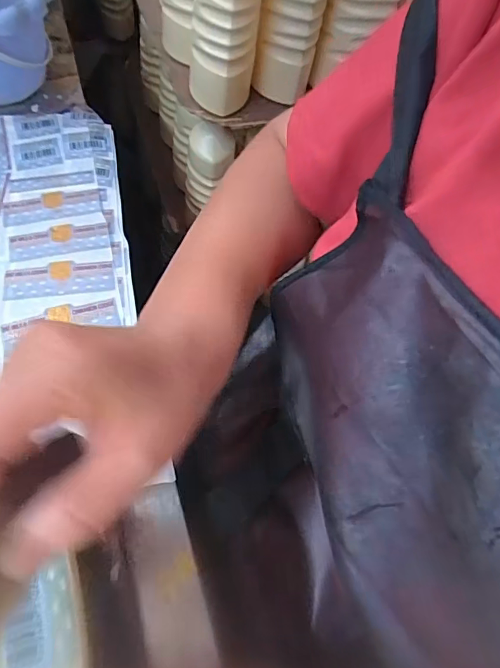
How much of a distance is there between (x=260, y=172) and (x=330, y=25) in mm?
319

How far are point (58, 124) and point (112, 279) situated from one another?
228 millimetres

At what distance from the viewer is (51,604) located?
22.0 cm

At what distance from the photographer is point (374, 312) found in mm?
225

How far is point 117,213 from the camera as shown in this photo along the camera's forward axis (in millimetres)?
474

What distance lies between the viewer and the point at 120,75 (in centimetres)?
114.8

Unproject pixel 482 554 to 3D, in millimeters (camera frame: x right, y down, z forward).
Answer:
(90, 84, 200)

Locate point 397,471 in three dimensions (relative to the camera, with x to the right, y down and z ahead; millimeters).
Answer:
(63, 58, 219)

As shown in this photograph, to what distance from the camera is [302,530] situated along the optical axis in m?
0.33

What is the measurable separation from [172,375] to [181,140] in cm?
67.0

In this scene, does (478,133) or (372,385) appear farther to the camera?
(372,385)

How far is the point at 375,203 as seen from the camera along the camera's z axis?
0.24 metres

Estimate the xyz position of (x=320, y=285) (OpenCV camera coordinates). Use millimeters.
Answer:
(38, -27, 260)

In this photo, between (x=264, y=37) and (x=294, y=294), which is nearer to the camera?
(x=294, y=294)

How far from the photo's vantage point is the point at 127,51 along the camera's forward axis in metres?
1.13

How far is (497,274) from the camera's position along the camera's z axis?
194 mm

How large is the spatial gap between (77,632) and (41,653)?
0.60 inches

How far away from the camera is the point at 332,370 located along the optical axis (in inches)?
9.47

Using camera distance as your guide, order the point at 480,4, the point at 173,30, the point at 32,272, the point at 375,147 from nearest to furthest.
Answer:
the point at 480,4
the point at 375,147
the point at 32,272
the point at 173,30

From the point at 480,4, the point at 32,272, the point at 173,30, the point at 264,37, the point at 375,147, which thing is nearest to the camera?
the point at 480,4

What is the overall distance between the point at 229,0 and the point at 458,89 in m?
0.35

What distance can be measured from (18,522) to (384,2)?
1.876 ft

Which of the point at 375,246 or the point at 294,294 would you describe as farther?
the point at 294,294
